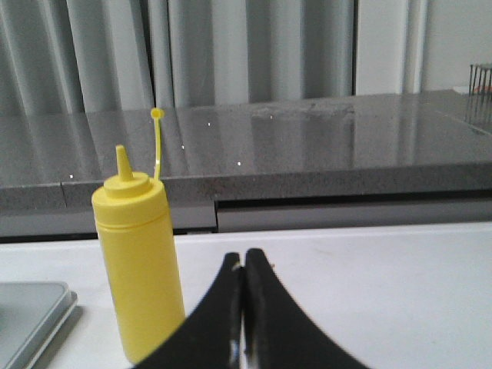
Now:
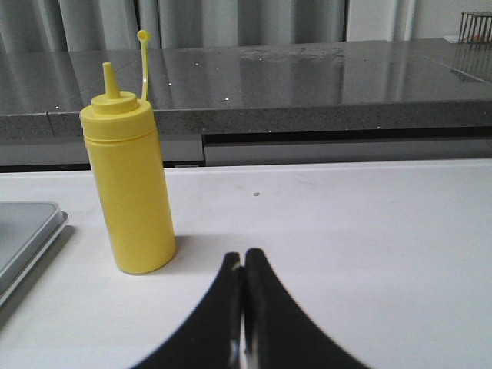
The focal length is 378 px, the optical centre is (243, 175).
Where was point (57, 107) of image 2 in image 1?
[71, 176]
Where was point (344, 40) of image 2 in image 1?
[353, 94]
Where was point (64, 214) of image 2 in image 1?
[73, 294]
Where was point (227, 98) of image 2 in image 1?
[239, 162]
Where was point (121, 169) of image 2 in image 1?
[130, 257]
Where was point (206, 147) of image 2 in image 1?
[219, 213]
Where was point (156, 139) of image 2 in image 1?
[168, 221]
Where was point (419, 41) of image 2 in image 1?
[429, 93]
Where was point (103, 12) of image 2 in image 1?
[119, 75]
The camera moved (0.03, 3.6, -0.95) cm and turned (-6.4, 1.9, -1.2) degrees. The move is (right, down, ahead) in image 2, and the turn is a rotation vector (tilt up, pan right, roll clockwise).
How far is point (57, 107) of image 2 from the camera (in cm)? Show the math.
Match in image 1: (71, 176)
Lens distortion: small
Corrected for the turn = (71, 176) rotated by (6.4, -1.9, 1.2) degrees = (55, 129)
Disparity in y = 129 - 107 = 22 px
Pixels from centre = 129 - 175 = -46 px
Depth = (focal length · move down - pixels from centre · move ahead) / disparity = (378 · 3.6 - (-46) · (-0.95)) / 22 = (1360.8 - 43.7) / 22 = 1317.1 / 22 = 59.9 cm
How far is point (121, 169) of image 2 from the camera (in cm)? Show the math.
Match in image 1: (130, 257)
Lens distortion: small
Corrected for the turn = (130, 257) rotated by (6.4, -1.9, 1.2) degrees = (117, 212)
Disparity in y = 212 - 169 = 43 px
Pixels from centre = 212 - 175 = 37 px
Depth = (focal length · move down - pixels from centre · move ahead) / disparity = (378 · 3.6 - 37 · (-0.95)) / 43 = (1360.8 - (-35.15)) / 43 = 1395.95 / 43 = 32.5 cm
